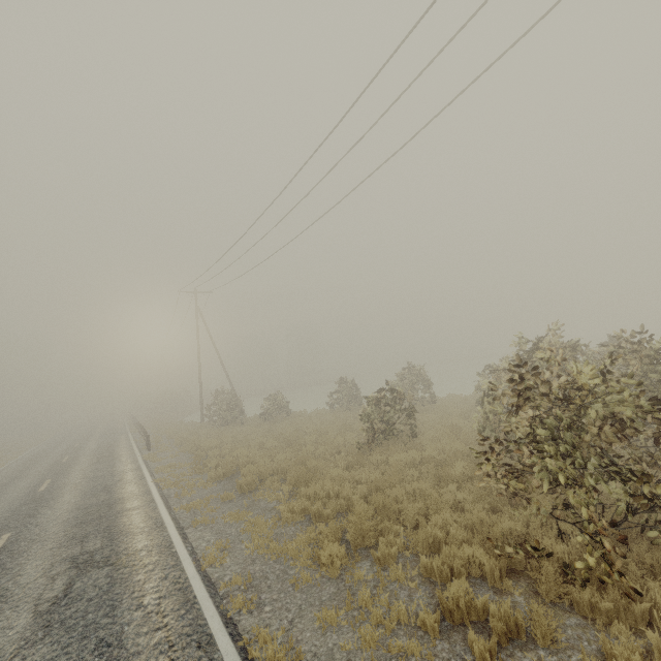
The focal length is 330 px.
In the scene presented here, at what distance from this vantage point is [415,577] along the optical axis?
527cm

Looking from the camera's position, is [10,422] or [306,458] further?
[10,422]

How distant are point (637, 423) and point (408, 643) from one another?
175 inches

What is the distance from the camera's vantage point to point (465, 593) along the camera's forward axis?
14.1 ft

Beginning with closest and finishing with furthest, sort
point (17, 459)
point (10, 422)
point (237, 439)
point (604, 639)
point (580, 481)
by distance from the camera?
point (604, 639) → point (580, 481) → point (237, 439) → point (17, 459) → point (10, 422)

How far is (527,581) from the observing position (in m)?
5.00

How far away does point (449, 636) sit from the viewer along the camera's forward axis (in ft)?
13.5

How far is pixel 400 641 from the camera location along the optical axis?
13.4ft

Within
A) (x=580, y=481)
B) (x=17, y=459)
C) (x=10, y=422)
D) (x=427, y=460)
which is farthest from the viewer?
(x=10, y=422)

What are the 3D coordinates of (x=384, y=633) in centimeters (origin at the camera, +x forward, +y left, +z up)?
(427, -70, -392)

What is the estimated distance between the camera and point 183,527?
840cm

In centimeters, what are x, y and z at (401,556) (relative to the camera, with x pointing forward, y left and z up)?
(589, -126, -402)

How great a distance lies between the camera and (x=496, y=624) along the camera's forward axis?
12.7 feet

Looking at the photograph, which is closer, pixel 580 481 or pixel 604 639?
pixel 604 639

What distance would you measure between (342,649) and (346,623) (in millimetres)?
402

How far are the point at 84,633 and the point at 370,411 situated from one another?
9370 millimetres

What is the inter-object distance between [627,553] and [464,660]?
3139mm

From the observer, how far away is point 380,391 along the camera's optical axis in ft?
43.2

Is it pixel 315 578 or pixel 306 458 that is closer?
pixel 315 578

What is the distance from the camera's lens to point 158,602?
5.31 m
